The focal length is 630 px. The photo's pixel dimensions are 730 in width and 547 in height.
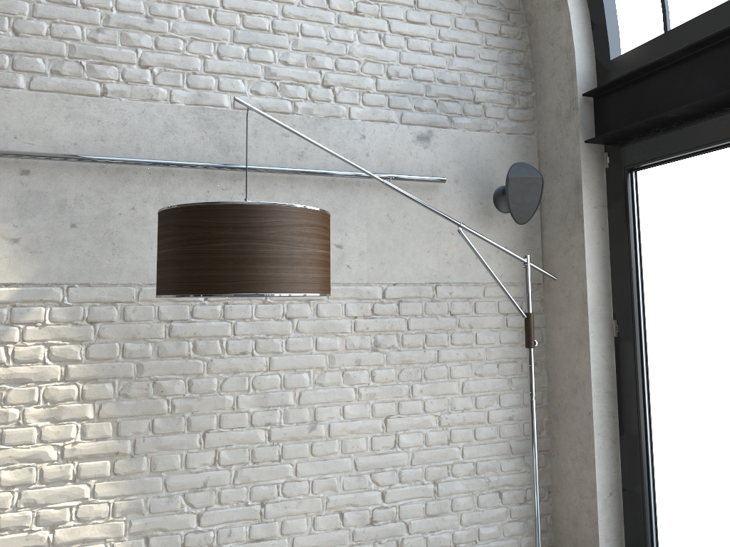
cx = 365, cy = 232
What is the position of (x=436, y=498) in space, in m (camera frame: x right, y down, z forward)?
(0.34, 1.26, 2.98)

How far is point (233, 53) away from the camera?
9.39 ft

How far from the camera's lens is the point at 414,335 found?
3.02 metres

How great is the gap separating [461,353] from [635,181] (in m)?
1.16

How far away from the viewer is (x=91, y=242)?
2580mm

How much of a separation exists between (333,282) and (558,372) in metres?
1.23

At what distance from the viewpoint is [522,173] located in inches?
117

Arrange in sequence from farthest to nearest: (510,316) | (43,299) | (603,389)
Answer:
(510,316), (603,389), (43,299)

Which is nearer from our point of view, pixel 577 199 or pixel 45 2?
pixel 45 2

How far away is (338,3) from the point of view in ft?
10.1

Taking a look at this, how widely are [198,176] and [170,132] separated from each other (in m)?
0.23

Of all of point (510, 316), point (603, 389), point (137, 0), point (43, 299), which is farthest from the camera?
point (510, 316)

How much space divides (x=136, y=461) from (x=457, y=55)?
2.42 m

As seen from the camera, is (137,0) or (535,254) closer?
(137,0)

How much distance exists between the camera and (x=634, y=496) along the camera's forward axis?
9.33ft

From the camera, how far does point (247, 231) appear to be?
1807 millimetres

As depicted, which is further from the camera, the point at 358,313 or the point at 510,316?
the point at 510,316

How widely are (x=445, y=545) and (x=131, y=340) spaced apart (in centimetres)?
173

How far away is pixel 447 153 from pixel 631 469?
170cm

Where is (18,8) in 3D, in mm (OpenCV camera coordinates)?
(-1415, -918, 2579)

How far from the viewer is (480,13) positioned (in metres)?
3.34

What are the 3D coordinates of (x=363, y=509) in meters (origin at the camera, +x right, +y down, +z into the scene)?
(-0.01, 1.25, 2.85)

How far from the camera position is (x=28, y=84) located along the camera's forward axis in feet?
8.43
